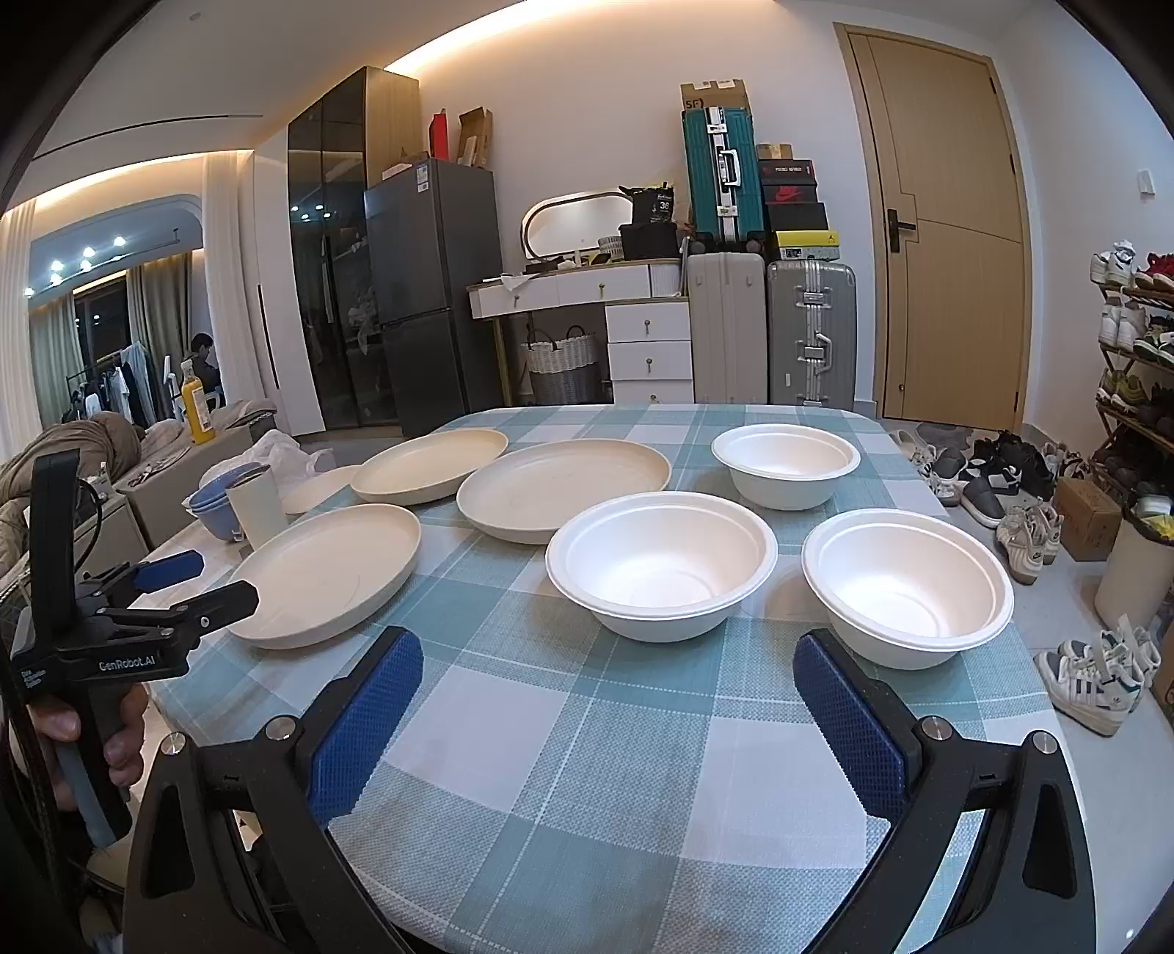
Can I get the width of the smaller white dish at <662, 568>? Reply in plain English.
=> That'd be about 133 millimetres.
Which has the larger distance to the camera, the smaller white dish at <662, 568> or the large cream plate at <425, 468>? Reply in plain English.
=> The large cream plate is the farther one.
